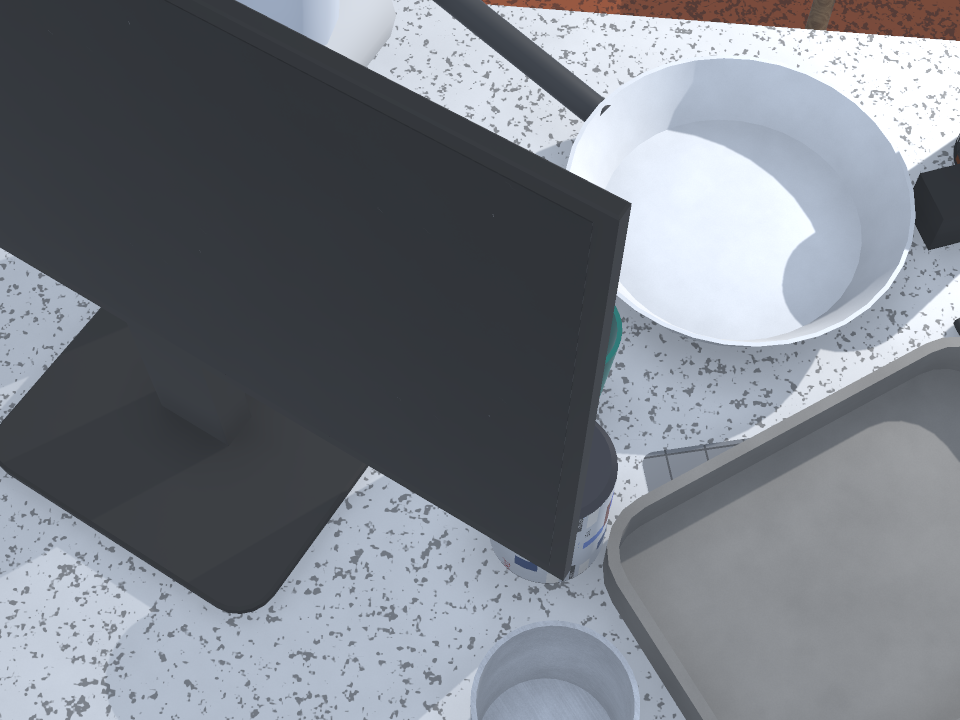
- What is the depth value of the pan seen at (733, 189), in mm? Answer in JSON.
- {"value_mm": 1066}
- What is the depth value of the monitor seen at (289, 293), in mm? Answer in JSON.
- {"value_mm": 673}
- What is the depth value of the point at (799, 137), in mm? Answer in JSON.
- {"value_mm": 1085}
